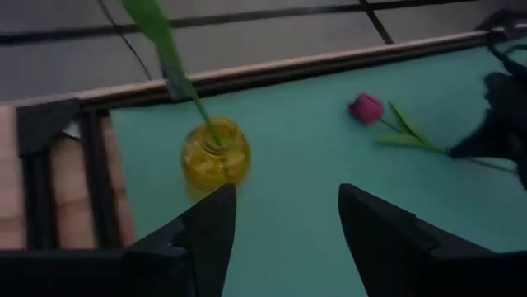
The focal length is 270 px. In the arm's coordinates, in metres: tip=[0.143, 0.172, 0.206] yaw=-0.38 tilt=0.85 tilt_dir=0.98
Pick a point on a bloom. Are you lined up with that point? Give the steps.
Bloom: at (366, 108)
Spot straight below the gripper: (232, 255)
Gap right in the picture ≈ 0.178 m
Gap up in the picture ≈ 0.196 m
Picture right, in the arm's axes = (cos(yaw), sin(yaw)) = (cos(-0.38), sin(-0.38)) = (0.929, -0.371)
Picture up, in the arm's axes = (-sin(yaw), cos(yaw)) = (0.371, 0.929)
Move = gap right × picture right + gap up × picture up = 0.178 × (0.929, -0.371) + 0.196 × (0.371, 0.929) = (0.238, 0.116) m
New position = tip + move = (0.143, 0.172) + (0.238, 0.116) = (0.381, 0.288) m
Length of the move = √(0.238² + 0.116²) = 0.265 m
Lined up (within 0.02 m)? 0.265 ≥ 0.02, so no
